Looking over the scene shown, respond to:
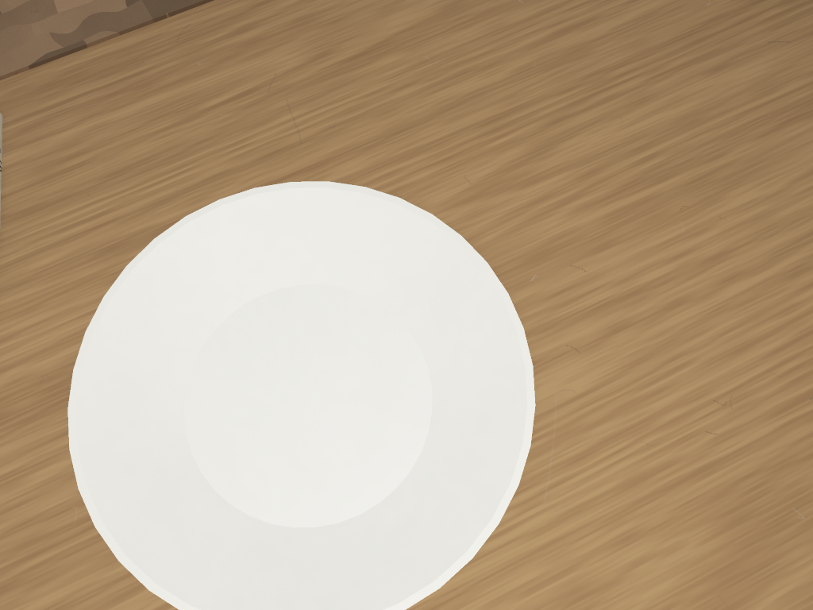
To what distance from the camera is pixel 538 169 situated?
0.366 meters

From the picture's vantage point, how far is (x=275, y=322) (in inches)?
13.26

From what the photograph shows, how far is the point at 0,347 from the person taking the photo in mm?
338

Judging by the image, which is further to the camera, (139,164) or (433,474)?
(139,164)

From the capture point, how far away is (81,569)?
1.009 feet

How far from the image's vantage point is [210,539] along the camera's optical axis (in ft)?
0.986

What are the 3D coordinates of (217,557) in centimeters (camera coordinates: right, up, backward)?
(-6.9, -9.2, -29.6)

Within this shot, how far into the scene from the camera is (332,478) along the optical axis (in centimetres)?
31.5

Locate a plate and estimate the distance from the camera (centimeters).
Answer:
(302, 403), 32.5 centimeters

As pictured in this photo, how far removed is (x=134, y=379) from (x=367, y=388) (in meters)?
0.092

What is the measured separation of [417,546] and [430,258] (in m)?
0.114

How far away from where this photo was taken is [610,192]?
14.22 inches

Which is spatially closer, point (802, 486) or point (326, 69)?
point (802, 486)

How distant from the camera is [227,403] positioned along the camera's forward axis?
0.325 meters

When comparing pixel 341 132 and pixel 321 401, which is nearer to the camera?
pixel 321 401

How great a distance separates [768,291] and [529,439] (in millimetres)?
130

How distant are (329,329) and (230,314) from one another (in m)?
0.042

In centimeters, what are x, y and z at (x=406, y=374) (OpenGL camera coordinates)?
(0.0, -2.8, -32.9)
